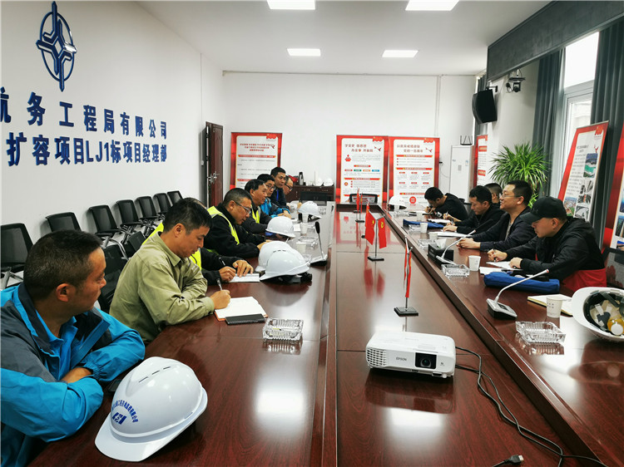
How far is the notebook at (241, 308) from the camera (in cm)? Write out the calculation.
Edges: (214, 310), (262, 307)
Real size parallel to the image plane ~ 21.7 cm
Apparent size = sqrt((262 - 214)**2 + (310 - 307)**2) = 48 px
Focal length ~ 520 px
Depth = focal length * real size / apparent size = 520 * 21.7 / 48 = 235.1 cm
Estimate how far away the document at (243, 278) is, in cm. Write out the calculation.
Edges: (229, 281), (260, 280)
Real size parallel to the image plane ~ 17.1 cm
Apparent size = sqrt((260 - 229)**2 + (281 - 280)**2) = 31 px
Depth = focal length * real size / apparent size = 520 * 17.1 / 31 = 286.8 cm
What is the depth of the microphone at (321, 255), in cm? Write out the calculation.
Edges: (318, 220), (314, 265)
Real size parallel to the image plane ~ 29.5 cm
Apparent size = sqrt((318 - 314)**2 + (265 - 220)**2) = 45 px
Depth = focal length * real size / apparent size = 520 * 29.5 / 45 = 340.9 cm
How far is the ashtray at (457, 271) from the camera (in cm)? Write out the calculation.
Edges: (441, 270), (469, 270)
Real size parallel to the image plane ~ 16.7 cm
Apparent size = 469 - 441 = 28 px
Depth = focal length * real size / apparent size = 520 * 16.7 / 28 = 310.1 cm
